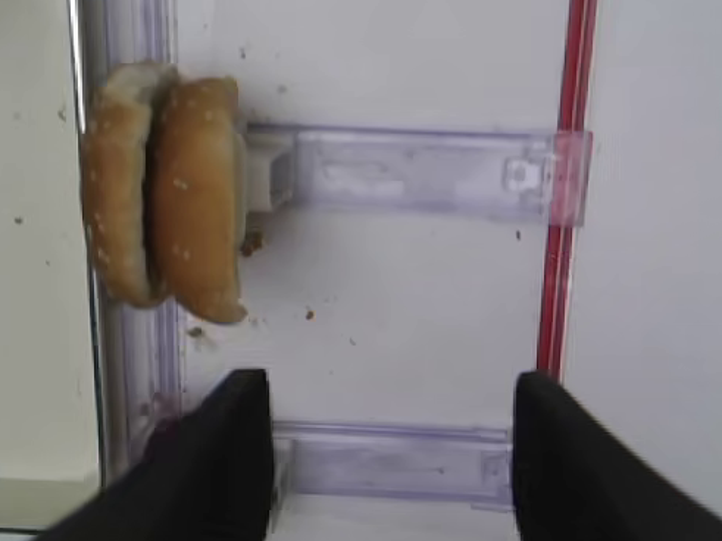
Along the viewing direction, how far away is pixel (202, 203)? Roughly 20.8 cm.
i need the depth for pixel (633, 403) 30.9 cm or so.
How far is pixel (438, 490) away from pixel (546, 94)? That's roughly 17.9 cm.
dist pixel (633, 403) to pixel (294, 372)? 14.7 cm
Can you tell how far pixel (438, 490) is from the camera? The depth is 32.8 cm.
